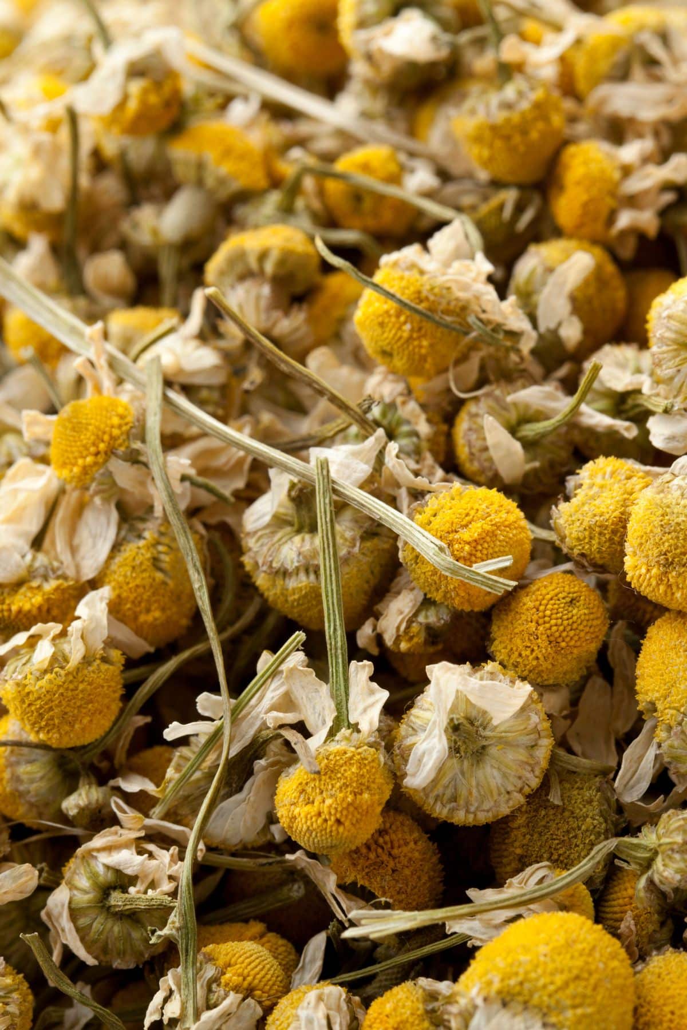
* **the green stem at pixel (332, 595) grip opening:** 0.1cm
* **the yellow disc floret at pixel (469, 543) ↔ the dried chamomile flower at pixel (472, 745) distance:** 1.1cm
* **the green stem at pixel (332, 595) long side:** 1.5cm
